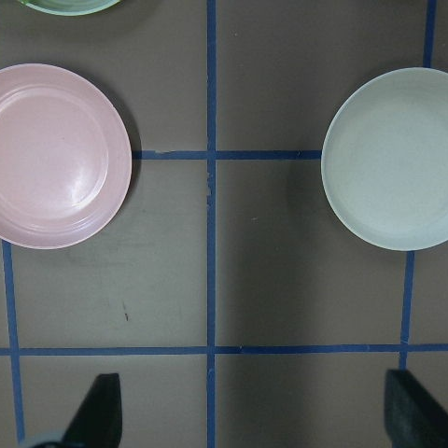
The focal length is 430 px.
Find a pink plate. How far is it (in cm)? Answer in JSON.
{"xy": [39, 155], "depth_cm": 49.3}
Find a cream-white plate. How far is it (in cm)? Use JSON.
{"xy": [410, 159], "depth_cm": 49.9}
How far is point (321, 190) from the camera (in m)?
0.51
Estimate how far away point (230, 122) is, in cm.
49.5
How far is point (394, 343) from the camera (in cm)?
54.3
